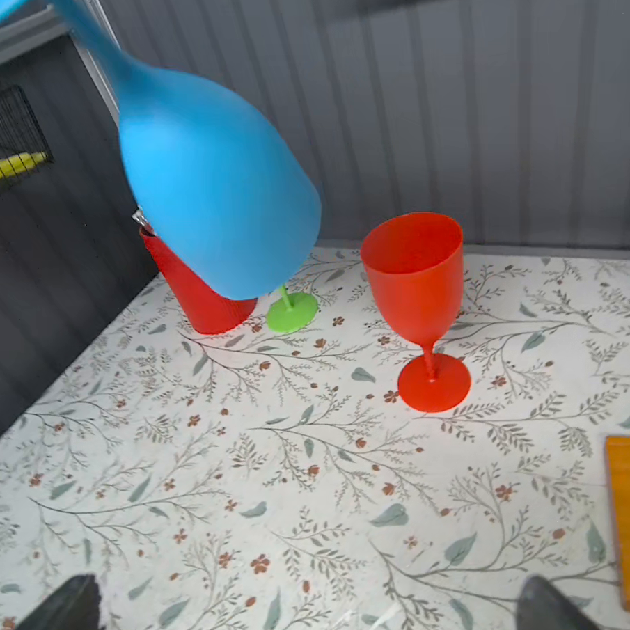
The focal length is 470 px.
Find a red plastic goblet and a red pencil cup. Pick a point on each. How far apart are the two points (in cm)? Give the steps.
Red plastic goblet: pixel (413, 247), depth ≈ 42.5 cm
Red pencil cup: pixel (214, 314), depth ≈ 64.1 cm
Gap in the image plane ≈ 22.9 cm
Depth gap = 64.1 - 42.5 = 21.6 cm
Straight-line distance = sqrt(gap in the image plane^2 + depth gap^2) = sqrt(22.9^2 + 21.6^2) = 31.5 cm
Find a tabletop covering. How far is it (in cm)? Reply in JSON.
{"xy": [311, 534], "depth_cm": 41.8}
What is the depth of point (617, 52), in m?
0.446
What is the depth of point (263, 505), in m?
0.452
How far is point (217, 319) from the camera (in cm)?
64.9
